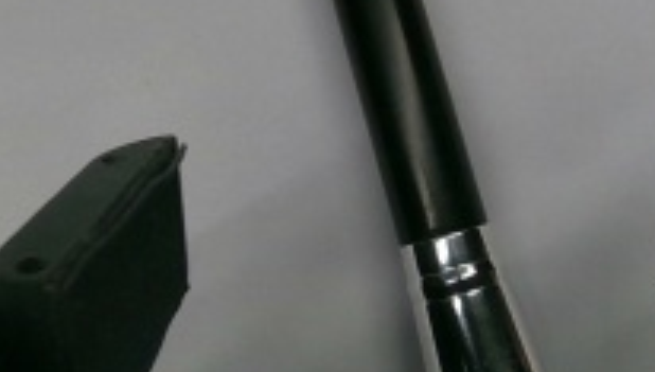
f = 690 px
Input: Guess how far the brush at 405,90 is from the lens.
Output: 12.3cm
Input: Guess how far the spot at 341,220 is from the lens.
Output: 13.8cm
Input: Guess how far the spot at 446,68 is from the lens.
Output: 13.7cm
